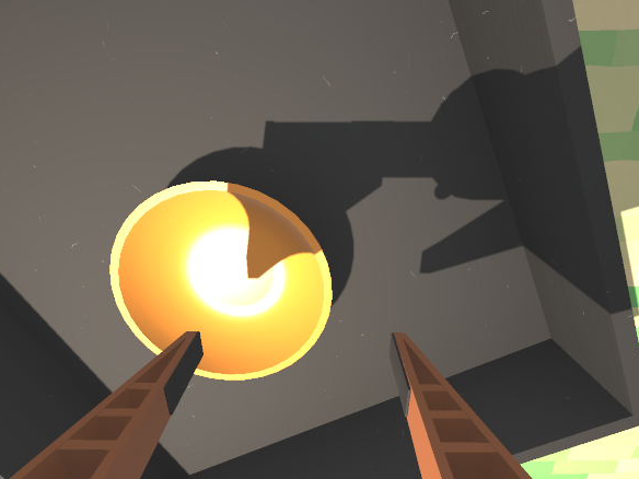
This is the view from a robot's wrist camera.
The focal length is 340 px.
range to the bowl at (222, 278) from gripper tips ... 5.2 cm
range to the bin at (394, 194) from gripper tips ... 7.1 cm
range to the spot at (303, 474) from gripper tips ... 8.8 cm
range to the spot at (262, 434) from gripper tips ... 10.1 cm
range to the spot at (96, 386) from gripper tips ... 12.8 cm
